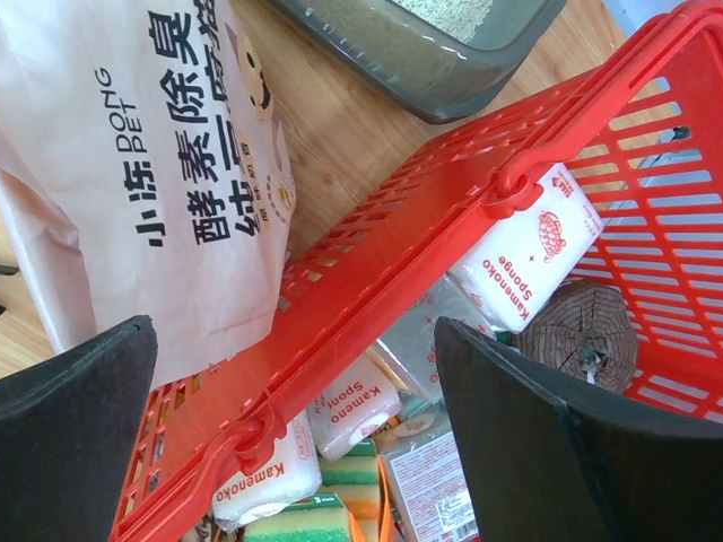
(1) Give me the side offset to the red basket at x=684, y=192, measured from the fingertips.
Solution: 9.8 inches to the right
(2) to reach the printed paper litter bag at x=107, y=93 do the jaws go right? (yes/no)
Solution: No
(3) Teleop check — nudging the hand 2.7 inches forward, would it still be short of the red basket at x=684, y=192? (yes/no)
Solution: Yes
